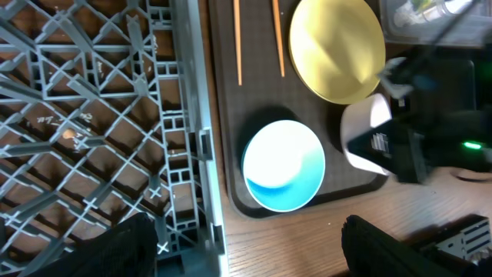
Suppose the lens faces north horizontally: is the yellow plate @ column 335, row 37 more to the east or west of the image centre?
East
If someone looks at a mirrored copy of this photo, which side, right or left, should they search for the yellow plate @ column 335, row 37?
Left
